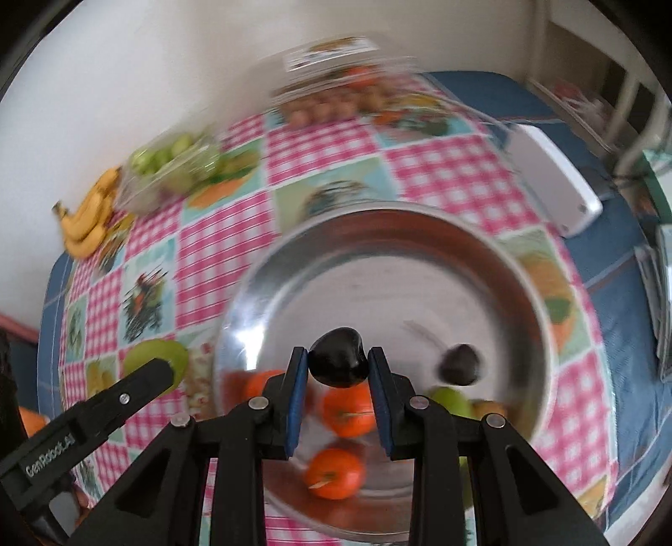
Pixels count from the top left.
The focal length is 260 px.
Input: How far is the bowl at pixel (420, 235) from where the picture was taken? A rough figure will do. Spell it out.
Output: eighteen centimetres
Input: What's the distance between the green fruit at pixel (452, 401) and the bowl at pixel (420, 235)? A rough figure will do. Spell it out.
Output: twelve centimetres
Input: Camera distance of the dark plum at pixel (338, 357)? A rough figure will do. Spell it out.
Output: eleven centimetres
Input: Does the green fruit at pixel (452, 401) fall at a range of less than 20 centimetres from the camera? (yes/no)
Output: yes
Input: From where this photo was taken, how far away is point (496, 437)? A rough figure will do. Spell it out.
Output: six centimetres
